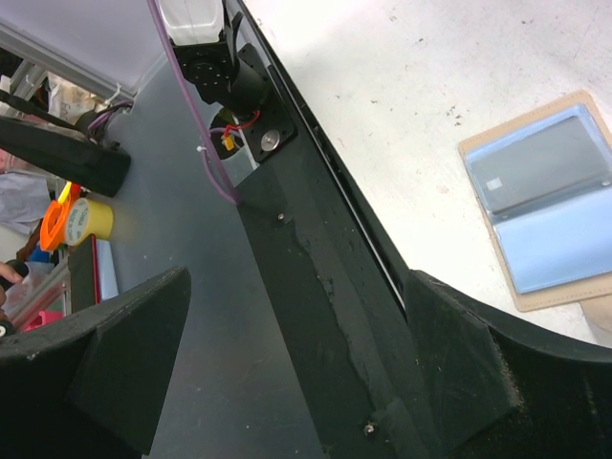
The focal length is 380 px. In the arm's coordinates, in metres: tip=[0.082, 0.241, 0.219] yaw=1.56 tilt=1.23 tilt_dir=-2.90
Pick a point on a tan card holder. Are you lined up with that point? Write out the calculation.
Tan card holder: at (598, 286)
Where the gripper would land, going straight down: (447, 310)
Offset right in the picture ~ 0.108 m
Offset up in the picture ~ 0.012 m
Picture right, in the arm's axes = (cos(yaw), sin(yaw)) = (cos(1.56), sin(1.56)) = (0.011, 1.000)
Picture up, in the arm's axes = (-sin(yaw), cos(yaw)) = (-1.000, 0.011)
Move = offset right * picture right + offset up * picture up = 0.108 * (0.011, 1.000) + 0.012 * (-1.000, 0.011) = (-0.011, 0.108) m
Goal = tip + move = (0.082, 0.241) + (-0.011, 0.108) = (0.071, 0.349) m
Length of the move = sqrt((-0.011)**2 + 0.108**2) = 0.109 m
Lined up (within 0.02 m)? 0.109 >= 0.02, so no
